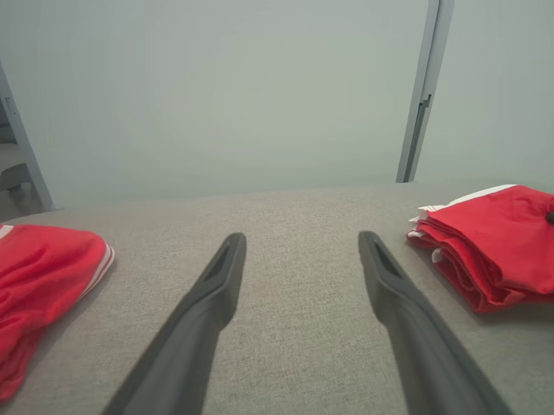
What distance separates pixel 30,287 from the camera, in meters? I'd estimate 0.214 meters.
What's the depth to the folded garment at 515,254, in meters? Estimated at 0.223 meters.
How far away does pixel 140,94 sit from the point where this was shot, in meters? The camera is 0.677 meters from pixel 140,94.
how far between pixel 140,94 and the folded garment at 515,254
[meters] The distance is about 0.746 meters.
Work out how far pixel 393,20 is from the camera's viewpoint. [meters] 0.667 meters or so.
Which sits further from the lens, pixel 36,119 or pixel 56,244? Pixel 36,119.
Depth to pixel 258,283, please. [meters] Around 0.274 meters.
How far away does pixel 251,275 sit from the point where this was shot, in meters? It's roughly 0.284 meters from the lens.
